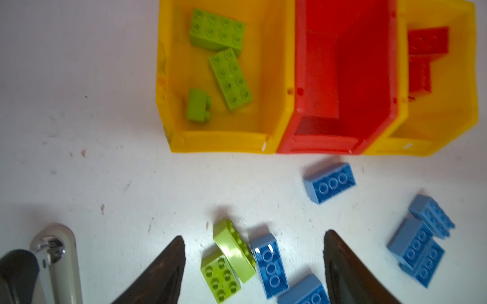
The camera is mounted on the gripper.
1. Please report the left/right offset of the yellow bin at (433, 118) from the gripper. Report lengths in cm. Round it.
right by 27
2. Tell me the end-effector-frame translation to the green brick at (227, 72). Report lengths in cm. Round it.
left by 2, then up by 7, then forward by 16
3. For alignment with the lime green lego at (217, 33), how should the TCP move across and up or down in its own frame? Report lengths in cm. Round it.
left by 3, then up by 11
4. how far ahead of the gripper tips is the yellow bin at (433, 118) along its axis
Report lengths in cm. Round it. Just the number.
17
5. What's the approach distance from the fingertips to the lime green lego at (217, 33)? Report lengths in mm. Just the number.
184
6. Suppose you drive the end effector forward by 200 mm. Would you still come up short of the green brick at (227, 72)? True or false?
False.
